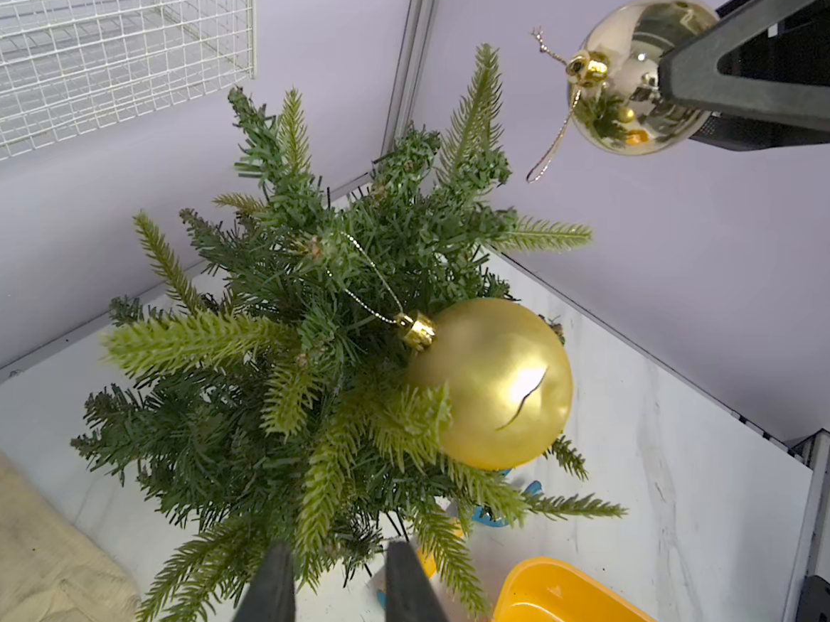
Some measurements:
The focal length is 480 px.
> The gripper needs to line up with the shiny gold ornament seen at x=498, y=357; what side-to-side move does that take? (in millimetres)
Right 49 mm.
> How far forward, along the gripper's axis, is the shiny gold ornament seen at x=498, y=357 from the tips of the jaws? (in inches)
~2.7 in.
